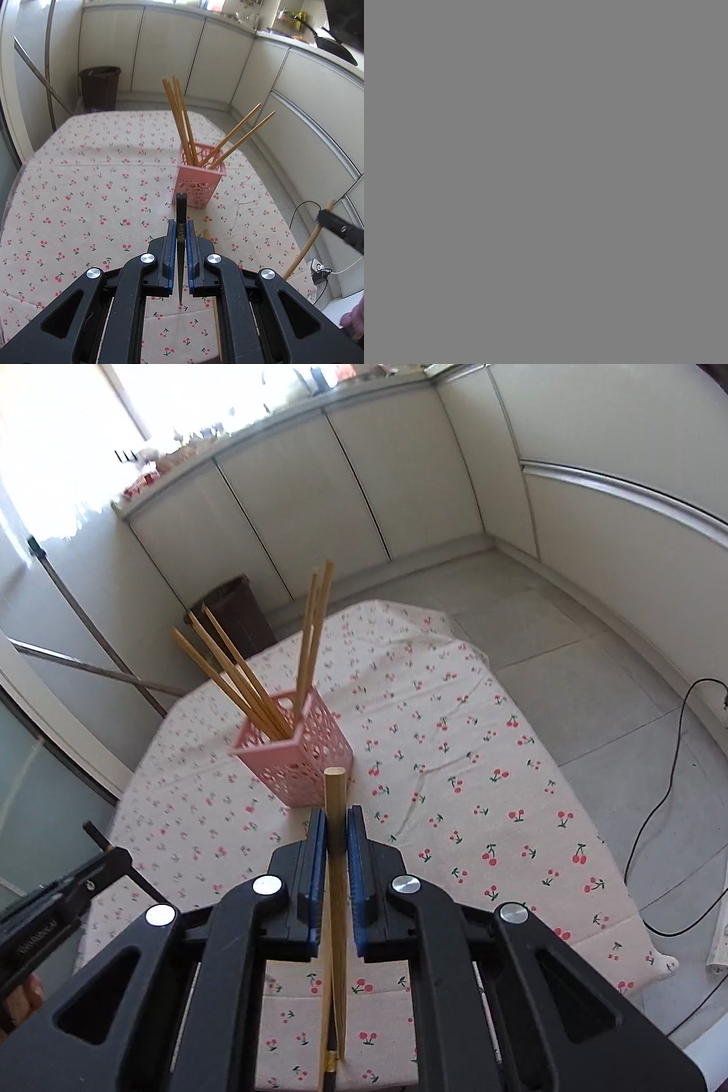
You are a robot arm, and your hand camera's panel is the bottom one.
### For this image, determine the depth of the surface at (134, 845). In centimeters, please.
The camera is 40.4 cm from the surface at (134, 845).

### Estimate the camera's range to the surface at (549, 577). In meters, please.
I'd say 0.915 m.

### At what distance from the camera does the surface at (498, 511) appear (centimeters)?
94.2 cm, roughly.

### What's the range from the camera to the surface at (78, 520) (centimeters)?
Estimated at 63.1 cm.

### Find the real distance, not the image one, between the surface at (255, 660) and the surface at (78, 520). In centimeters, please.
It comes to 84.2 cm.

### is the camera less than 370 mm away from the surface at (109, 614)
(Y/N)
N

